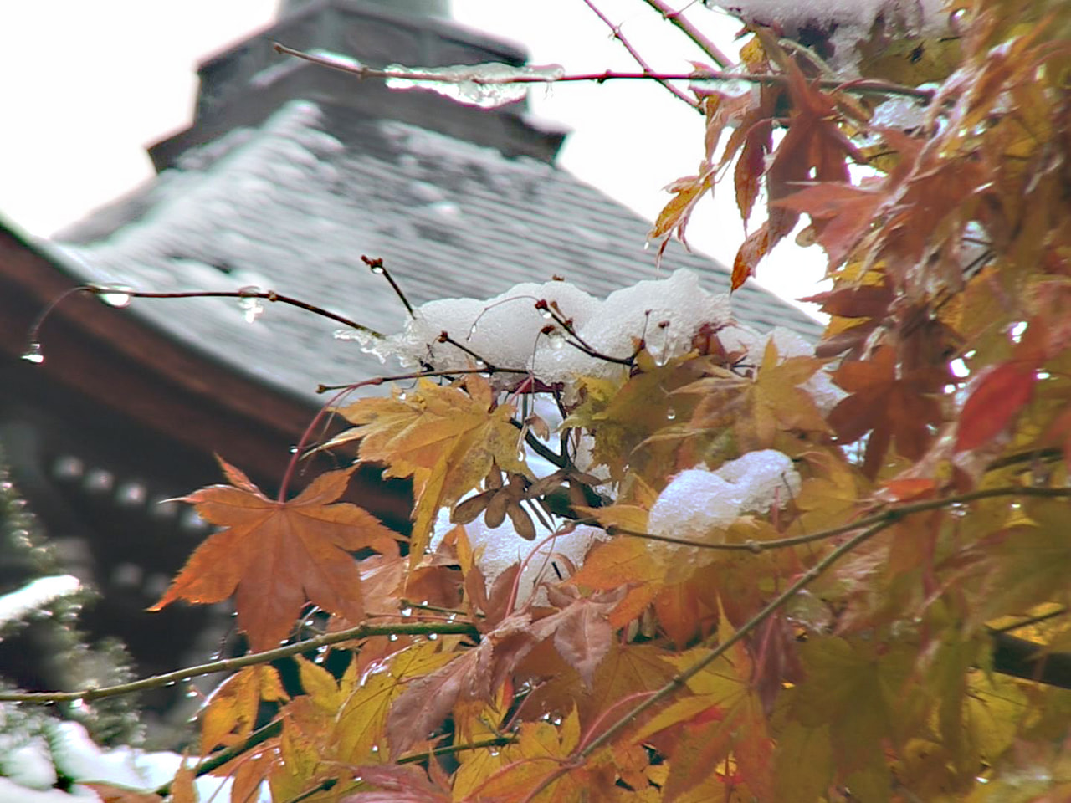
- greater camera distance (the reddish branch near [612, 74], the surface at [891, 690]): reddish branch near [612, 74]
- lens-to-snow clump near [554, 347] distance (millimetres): 495
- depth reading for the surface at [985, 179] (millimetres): 378
